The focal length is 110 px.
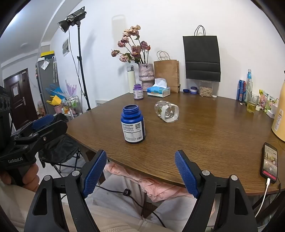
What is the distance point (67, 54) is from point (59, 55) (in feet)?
1.524

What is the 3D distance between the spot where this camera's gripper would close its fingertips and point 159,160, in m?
0.134

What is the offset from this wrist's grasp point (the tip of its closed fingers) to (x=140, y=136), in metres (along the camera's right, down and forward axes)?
(-0.004, 0.007, 0.173)

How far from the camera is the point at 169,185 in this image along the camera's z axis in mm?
286

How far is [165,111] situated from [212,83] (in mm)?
528

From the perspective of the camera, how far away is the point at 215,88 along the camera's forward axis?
2.269 feet

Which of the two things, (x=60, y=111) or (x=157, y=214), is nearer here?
(x=157, y=214)

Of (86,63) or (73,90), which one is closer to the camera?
(86,63)

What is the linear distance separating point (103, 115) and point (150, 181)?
1.266 feet

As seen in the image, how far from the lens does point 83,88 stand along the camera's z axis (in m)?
1.560

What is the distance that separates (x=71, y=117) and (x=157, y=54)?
5.667 feet

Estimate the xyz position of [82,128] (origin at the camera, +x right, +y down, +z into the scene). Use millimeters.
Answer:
(-248, 32, 419)

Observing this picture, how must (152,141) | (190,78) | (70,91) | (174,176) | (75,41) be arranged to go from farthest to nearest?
(70,91) > (75,41) > (190,78) > (152,141) > (174,176)

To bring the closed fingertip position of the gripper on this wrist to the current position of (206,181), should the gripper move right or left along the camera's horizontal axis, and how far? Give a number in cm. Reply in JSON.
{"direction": "right", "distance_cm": 4.6}

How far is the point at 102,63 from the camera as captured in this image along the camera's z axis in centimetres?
115.4

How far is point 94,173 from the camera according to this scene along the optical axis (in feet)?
0.254

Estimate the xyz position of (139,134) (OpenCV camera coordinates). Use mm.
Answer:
(-4, 37, 298)

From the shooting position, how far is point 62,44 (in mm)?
1394

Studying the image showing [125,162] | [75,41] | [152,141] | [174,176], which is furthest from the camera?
[75,41]

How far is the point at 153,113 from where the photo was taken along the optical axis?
0.485 metres

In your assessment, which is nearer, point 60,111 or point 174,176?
point 174,176

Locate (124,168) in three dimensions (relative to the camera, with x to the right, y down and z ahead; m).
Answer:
(-0.062, 0.175, 0.372)

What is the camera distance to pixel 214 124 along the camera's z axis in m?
0.345

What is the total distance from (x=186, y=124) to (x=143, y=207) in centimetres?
34.4

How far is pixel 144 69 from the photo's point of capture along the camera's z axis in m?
0.818

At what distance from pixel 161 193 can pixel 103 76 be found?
1.341m

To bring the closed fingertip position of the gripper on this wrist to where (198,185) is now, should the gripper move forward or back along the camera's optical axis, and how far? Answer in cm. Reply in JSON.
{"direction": "back", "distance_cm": 6.9}
